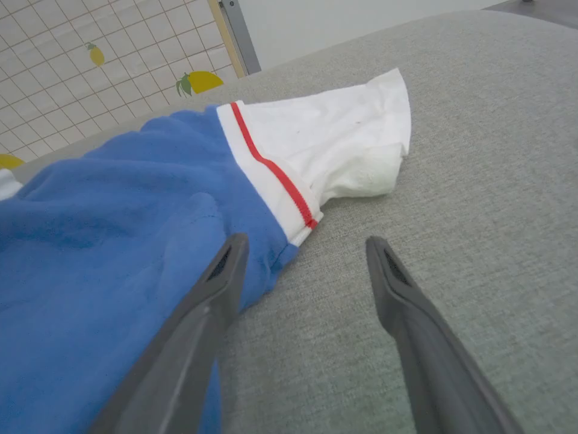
Guess how far the point at <316, 328> is from the lens. Use a full sentence.

The distance between the lens and the point at <316, 328> is 11.4cm.

Which one is more distant from the lens: the point at <551, 79> or the point at <71, 316>? Use a full sentence.

Of the point at <551, 79> and the point at <71, 316>, the more distant from the viewpoint is the point at <551, 79>.

Figure out whether the point at <70, 310> or the point at <224, 91> is nearer the camera. Use a full sentence.

Looking at the point at <224, 91> and the point at <70, 310>, the camera sits closer to the point at <70, 310>.

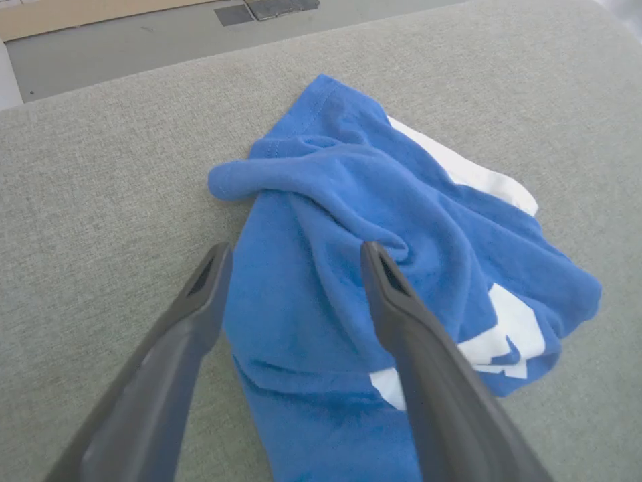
Guess how far the point at <417, 91> is from the lens. Use a full sentence.

The distance between the lens and the point at <417, 91> is 24.7cm.

Which one is more distant from the lens: the point at <596, 258> or the point at <303, 305>? Use a full sentence.

Of the point at <596, 258> and the point at <303, 305>, the more distant from the viewpoint is the point at <596, 258>.

Figure out whether the point at <602, 154> or the point at <311, 211> is nearer the camera. Use a full sentence.

Looking at the point at <311, 211> and the point at <602, 154>, the camera sits closer to the point at <311, 211>.

